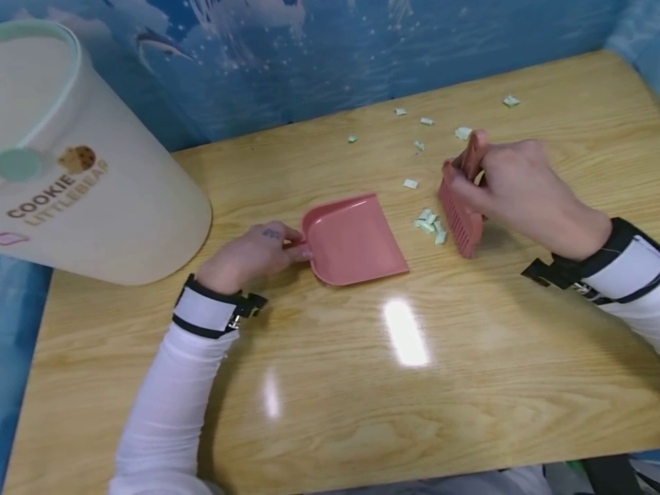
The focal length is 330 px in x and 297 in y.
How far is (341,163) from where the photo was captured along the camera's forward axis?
53.7 centimetres

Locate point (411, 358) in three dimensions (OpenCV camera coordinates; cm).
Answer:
(9.6, 14.6, 39.0)

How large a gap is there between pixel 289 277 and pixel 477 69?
1.612 feet

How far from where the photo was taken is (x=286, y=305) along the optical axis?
0.451m

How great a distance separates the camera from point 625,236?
0.271 m

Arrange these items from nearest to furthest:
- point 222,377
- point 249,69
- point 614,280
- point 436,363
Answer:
point 614,280 → point 436,363 → point 222,377 → point 249,69

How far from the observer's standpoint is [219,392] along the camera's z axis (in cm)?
41.2

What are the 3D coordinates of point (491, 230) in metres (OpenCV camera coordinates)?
(0.211, -0.024, 0.428)

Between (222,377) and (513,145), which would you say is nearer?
(513,145)

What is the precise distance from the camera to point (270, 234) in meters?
0.381

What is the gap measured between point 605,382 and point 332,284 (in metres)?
0.324

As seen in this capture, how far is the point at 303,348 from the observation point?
419 mm

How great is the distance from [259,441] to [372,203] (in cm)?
37.4

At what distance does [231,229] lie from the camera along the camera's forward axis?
521 mm

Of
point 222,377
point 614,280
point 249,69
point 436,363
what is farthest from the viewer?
point 249,69

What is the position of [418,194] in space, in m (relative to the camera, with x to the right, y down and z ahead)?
(0.132, -0.088, 0.487)

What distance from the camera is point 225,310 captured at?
0.328m

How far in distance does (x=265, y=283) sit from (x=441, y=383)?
0.870ft

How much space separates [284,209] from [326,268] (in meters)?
0.134

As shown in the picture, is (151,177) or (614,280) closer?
(614,280)

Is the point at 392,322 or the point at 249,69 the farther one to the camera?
the point at 249,69

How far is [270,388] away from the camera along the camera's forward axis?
402 millimetres

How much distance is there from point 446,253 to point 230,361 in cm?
32.8
